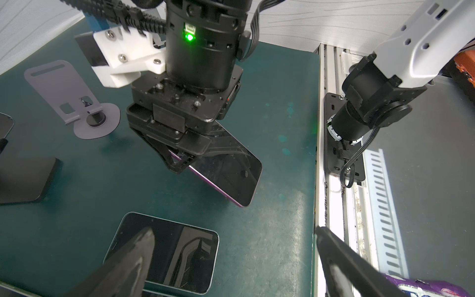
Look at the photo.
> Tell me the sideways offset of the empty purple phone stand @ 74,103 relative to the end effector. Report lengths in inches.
left: 10.3
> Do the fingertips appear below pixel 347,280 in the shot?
no
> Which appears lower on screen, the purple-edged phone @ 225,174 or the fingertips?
the fingertips
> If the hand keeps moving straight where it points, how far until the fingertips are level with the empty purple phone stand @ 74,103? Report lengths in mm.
214
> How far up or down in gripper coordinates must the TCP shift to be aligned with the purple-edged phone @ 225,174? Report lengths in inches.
down: 1.6
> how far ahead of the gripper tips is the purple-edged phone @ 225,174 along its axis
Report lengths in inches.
4.3
